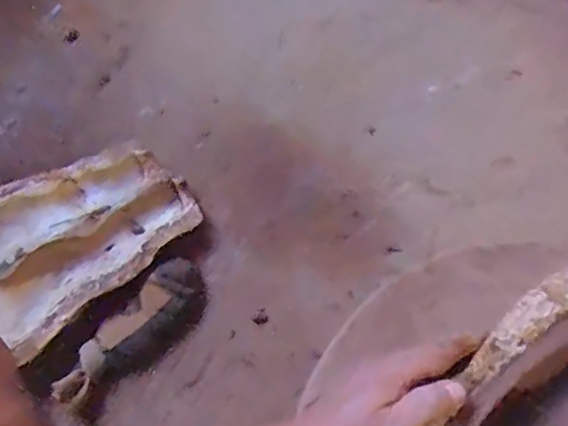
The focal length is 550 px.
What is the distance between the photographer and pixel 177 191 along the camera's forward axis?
77.6 centimetres

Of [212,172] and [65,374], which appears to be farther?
[212,172]

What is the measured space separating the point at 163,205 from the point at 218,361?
0.750 feet

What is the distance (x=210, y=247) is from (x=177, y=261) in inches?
1.99

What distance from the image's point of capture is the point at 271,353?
71.7cm

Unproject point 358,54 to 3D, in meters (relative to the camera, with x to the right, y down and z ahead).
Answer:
(0.119, -0.252, 0.878)

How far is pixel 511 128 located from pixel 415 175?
156mm

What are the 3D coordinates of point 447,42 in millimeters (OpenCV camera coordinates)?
(261, -273, 888)

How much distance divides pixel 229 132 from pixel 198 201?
123mm

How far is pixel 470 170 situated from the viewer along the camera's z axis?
31.62 inches

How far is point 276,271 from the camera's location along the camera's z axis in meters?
0.755

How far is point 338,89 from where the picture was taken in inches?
34.13

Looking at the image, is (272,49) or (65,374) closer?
(65,374)

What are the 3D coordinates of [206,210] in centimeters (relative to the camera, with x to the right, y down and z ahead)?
(-11.2, -0.3, 78.3)

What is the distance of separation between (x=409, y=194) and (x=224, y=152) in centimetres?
27.9

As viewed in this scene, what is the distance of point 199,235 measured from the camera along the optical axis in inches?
29.42

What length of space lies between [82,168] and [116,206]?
0.261 feet

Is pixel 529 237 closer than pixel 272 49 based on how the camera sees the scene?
Yes

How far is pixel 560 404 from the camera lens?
39.5 centimetres

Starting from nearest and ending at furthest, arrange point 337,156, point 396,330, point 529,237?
point 396,330 → point 529,237 → point 337,156

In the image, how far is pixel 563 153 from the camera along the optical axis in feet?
2.573

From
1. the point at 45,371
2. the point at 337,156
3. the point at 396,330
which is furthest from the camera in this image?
the point at 337,156

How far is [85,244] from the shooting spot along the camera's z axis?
2.400 feet
